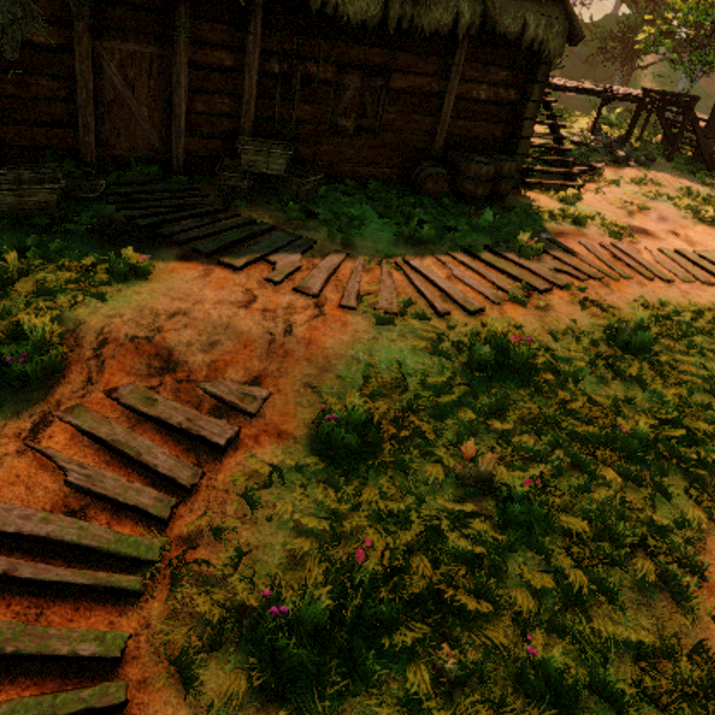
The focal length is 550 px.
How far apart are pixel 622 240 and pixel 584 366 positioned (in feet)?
17.7

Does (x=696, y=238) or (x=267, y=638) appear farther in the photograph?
(x=696, y=238)

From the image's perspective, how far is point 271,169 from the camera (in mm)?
8889

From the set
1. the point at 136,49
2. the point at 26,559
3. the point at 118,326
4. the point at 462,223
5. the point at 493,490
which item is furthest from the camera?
the point at 462,223

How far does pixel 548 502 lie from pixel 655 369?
8.71 ft

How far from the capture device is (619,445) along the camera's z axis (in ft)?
17.8

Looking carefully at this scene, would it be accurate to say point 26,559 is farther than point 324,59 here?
No

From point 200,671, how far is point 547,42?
1137 centimetres

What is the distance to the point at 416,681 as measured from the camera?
12.1 ft

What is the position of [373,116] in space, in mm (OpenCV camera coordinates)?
(305, -4724, 10220)

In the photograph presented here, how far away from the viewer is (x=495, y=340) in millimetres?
6230

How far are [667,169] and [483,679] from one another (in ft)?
53.7

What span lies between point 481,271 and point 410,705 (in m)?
5.63

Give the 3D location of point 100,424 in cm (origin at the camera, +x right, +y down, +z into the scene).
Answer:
(-222, 55, 487)

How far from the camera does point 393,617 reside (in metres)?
3.93

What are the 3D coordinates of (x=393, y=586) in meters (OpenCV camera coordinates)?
(0.25, 1.57, 4.09)

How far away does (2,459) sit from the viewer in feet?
14.7

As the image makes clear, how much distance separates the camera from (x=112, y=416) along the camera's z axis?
499cm

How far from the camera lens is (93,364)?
5.27 metres

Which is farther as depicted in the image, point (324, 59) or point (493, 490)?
point (324, 59)

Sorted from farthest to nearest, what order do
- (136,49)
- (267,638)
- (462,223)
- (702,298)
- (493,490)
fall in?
(462,223) → (702,298) → (136,49) → (493,490) → (267,638)

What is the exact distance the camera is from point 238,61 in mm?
8641

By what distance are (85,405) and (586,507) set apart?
4.43 metres
